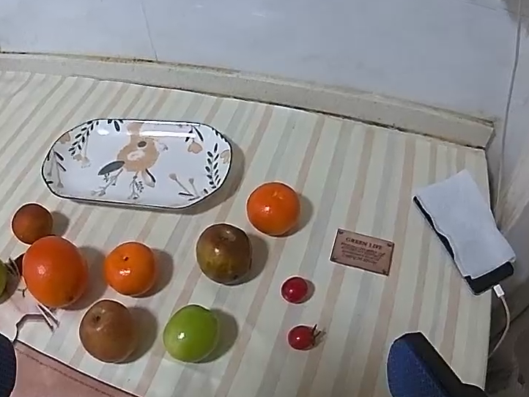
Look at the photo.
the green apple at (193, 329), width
55 millimeters

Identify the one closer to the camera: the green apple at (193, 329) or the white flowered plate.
the green apple

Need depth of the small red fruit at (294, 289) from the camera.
496 millimeters

